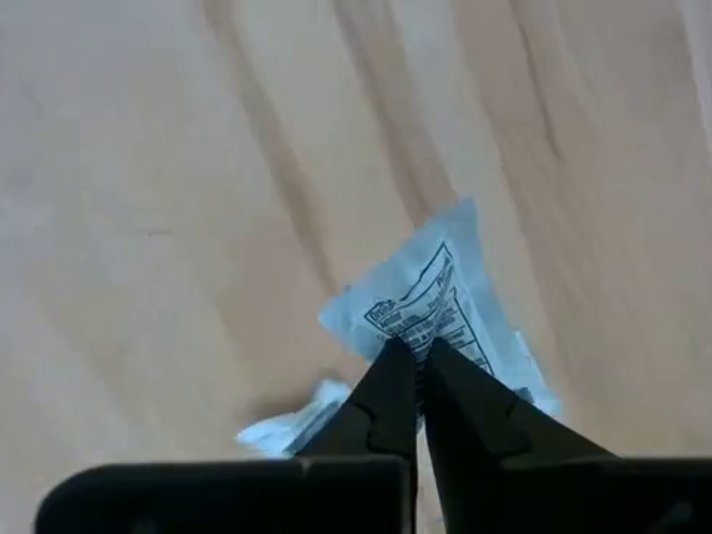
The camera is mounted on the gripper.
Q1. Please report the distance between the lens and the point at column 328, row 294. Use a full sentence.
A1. From where the picture was taken, the point at column 328, row 294 is about 21.4 centimetres away.

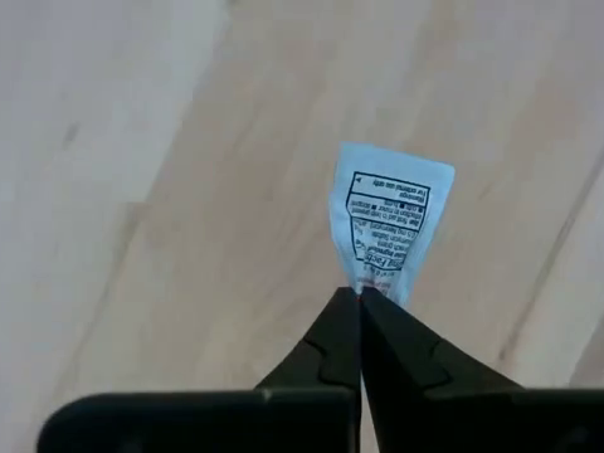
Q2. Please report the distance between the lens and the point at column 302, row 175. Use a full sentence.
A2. From where the picture was taken, the point at column 302, row 175 is about 17.7 centimetres away.

